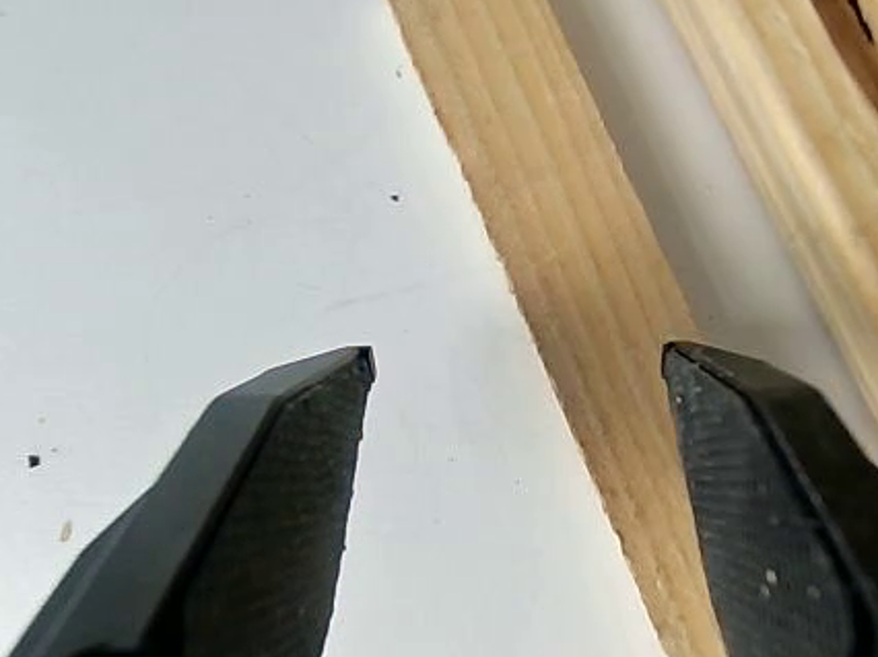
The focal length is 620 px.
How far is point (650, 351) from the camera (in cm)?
10.8
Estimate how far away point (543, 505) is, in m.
0.11
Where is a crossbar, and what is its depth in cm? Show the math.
Location: (563, 260)
Opposite edges: (542, 361), (686, 300)
Size in pixels = sqrt((686 - 542)**2 + (361 - 300)**2) = 156 px
Real size ~ 2.7 cm
Depth = focal length * real size / size in pixels = 620 * 2.7 / 156 = 10.7 cm
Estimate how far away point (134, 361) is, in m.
0.12
